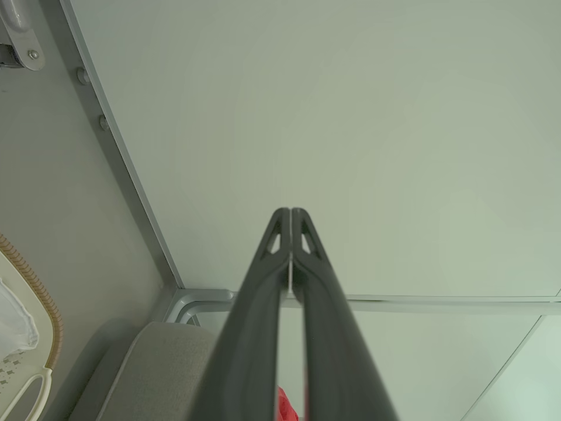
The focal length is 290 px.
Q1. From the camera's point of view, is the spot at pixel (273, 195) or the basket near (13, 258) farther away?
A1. Between the basket near (13, 258) and the spot at pixel (273, 195), the greater distance from the camera belongs to the spot at pixel (273, 195).

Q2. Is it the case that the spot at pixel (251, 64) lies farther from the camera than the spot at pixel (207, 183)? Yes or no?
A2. no

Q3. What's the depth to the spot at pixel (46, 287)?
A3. As far as I can tell, the spot at pixel (46, 287) is 20.9 inches from the camera.

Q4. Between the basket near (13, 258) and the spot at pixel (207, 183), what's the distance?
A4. The straight-line distance between the basket near (13, 258) and the spot at pixel (207, 183) is 15.5 inches.

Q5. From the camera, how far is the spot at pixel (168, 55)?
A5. Along the camera's viewing axis, the spot at pixel (168, 55) is 20.3 inches out.

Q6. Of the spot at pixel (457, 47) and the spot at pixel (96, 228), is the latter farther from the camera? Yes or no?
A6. yes

